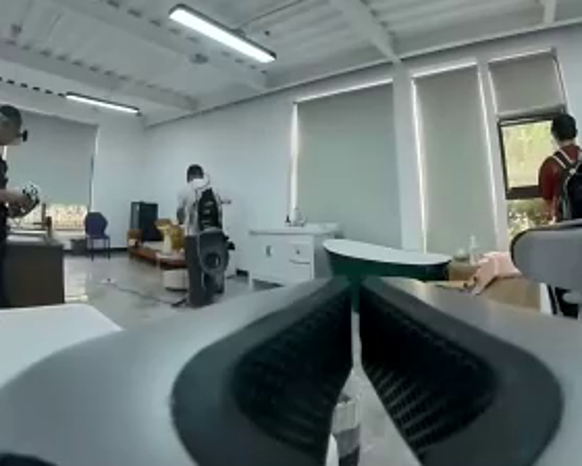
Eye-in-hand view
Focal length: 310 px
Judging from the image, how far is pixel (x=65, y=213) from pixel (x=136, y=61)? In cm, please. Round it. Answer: I'd say 317cm.
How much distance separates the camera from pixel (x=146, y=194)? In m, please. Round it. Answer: 5.88m or so.
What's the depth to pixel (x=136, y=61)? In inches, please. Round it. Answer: It's 141in away.
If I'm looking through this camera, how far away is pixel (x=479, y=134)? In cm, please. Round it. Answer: That's 278cm.
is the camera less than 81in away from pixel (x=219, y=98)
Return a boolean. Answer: false
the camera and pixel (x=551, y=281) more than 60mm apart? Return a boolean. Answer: true
